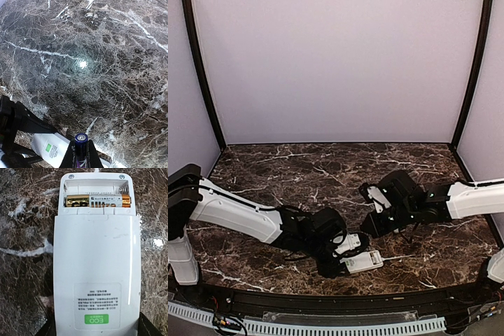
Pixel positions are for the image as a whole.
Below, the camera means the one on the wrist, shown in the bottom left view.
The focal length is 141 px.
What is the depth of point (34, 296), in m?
0.097
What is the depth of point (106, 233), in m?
0.082
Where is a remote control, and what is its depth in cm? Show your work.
Position in the image: (95, 270)
Endpoints: (53, 255), (140, 255)
Span in the image = 140 - 53 = 87 px
Real span ≈ 5.2 cm
Depth = focal length * real span / span in the image = 141 * 5.2 / 87 = 8.4 cm
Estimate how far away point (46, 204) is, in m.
0.106
